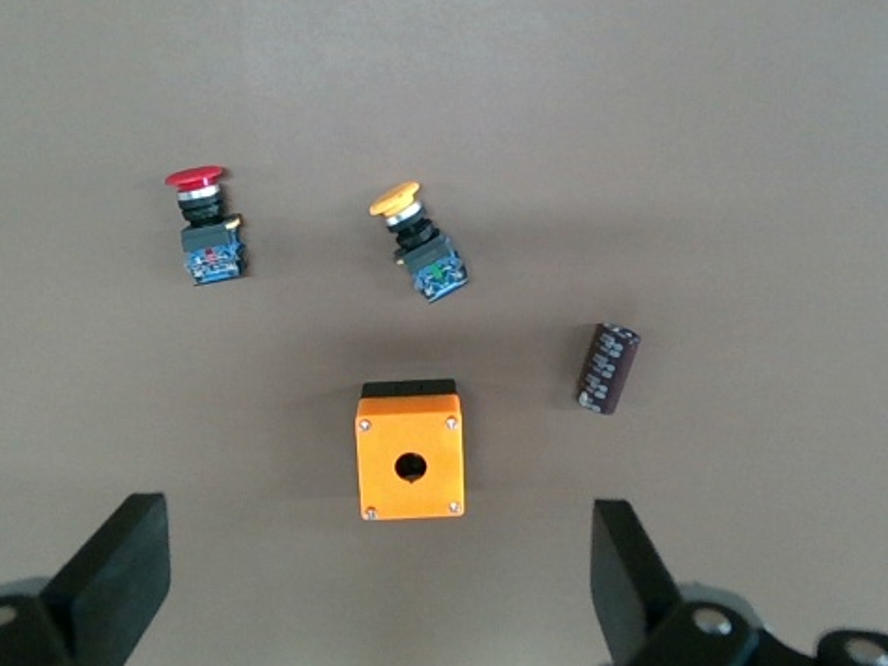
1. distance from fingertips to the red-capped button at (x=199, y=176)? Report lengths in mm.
371 mm away.
